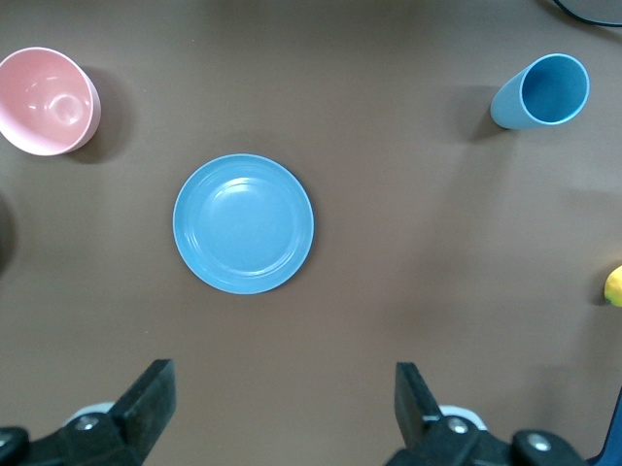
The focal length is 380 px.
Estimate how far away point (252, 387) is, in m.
0.585
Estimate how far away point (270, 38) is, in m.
0.520
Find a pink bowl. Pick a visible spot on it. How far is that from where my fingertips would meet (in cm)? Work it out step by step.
Where the fingertips would meet: at (288, 371), depth ≈ 16.4 cm
Pink bowl: at (51, 107), depth ≈ 52.6 cm
Ahead = object depth − fingertip depth = 52.6 − 16.4 = 36.2 cm
Right of the fingertips ≈ -36.0 cm
Down from the fingertips ≈ -24.0 cm
Distance = √(ahead² + right² + down²) = √(36.2² + (-36.0)² + (-24.0)²) = 56.4 cm
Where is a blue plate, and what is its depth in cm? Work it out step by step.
Location: (243, 214)
Edge pixels: (173, 223), (313, 223)
Span in pixels = 313 − 173 = 140 px
Real span ≈ 20.0 cm
Depth = focal length × real span ÷ span in pixels = 380 × 20.0 ÷ 140 = 54.3 cm
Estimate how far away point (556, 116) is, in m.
0.464
